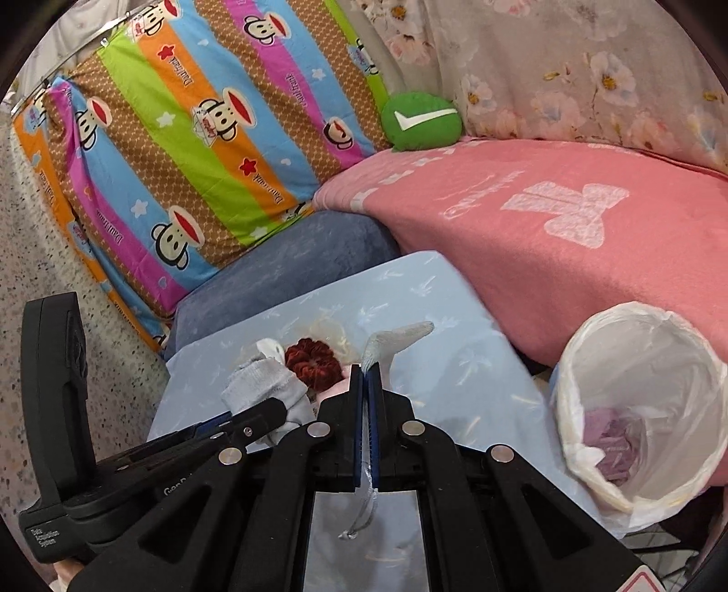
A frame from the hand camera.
In this image, the depth of the point at (194, 130) is roughly 26.6 in.
Between the point at (515, 302) and the point at (387, 464), the nearer to the camera turns out to be the point at (387, 464).
Comparing the point at (232, 350) with the point at (152, 149), the nearer to the camera is the point at (232, 350).
Seen from the camera, the point at (462, 165) lies at a depth of 28.7 in.
The point at (194, 130) and the point at (515, 302) are 41.1 in apart.
Looking through the camera, the point at (170, 134) is about 24.9 in away.
The distance of the point at (170, 134) from the point at (152, 149) is about 3.1 in.
